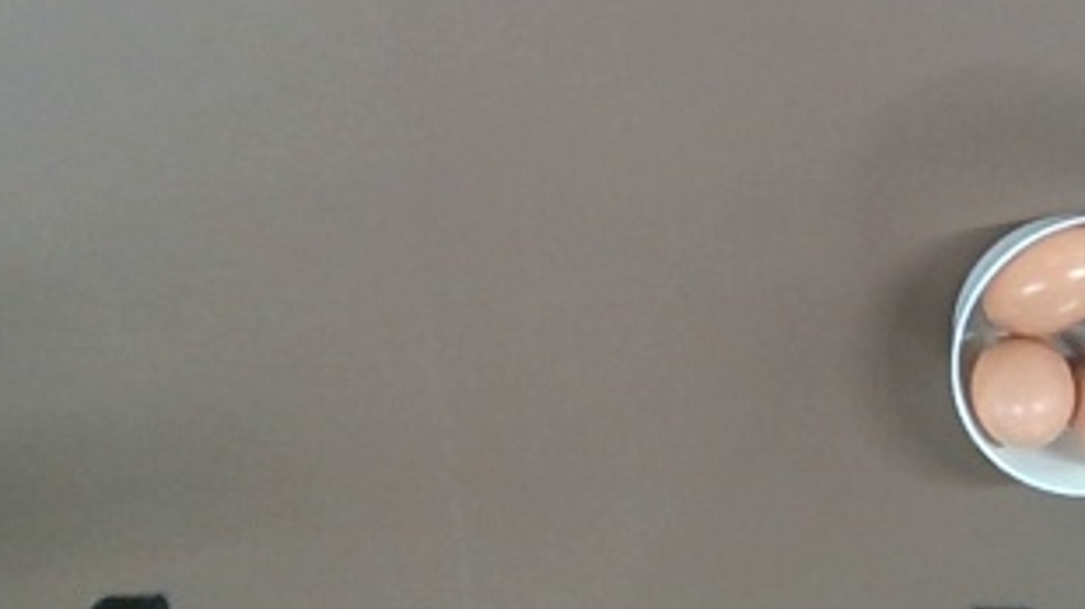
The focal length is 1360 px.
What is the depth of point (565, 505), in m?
0.592
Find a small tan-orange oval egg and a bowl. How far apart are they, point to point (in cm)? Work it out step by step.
Small tan-orange oval egg: at (1055, 285), depth ≈ 53.8 cm
Bowl: at (1062, 467), depth ≈ 55.0 cm
Gap in the image plane ≈ 7.6 cm
Depth gap = 55.0 − 53.8 = 1.2 cm
Distance = √(gap in the image plane² + depth gap²) = √(7.6² + 1.2²) = 7.7 cm
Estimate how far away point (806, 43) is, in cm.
55.3
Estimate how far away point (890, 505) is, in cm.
59.6
